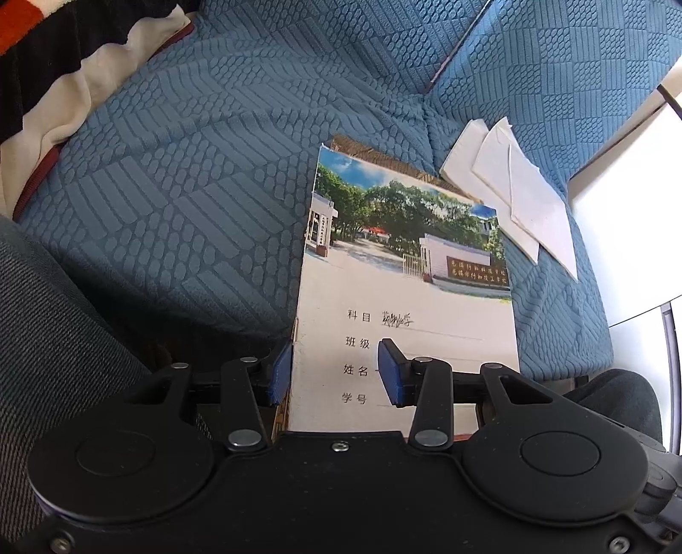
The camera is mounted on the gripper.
Compute the norm of the vector from the point at (433, 149) to the point at (338, 199). Measure in m. Just the number.
Answer:
0.230
Is the point at (459, 321) more remote from the camera than the point at (605, 364)? Write 1 for yes and 0 for no.
Answer:
0
Which is the closer of the two, the point at (433, 149) or the point at (338, 199)?
Answer:
point at (338, 199)
